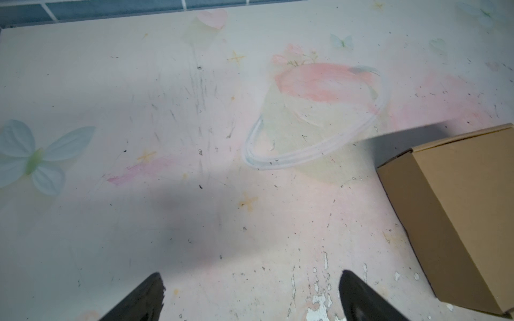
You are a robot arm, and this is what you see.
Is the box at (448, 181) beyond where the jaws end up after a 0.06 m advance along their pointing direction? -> yes
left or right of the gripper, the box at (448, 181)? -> right
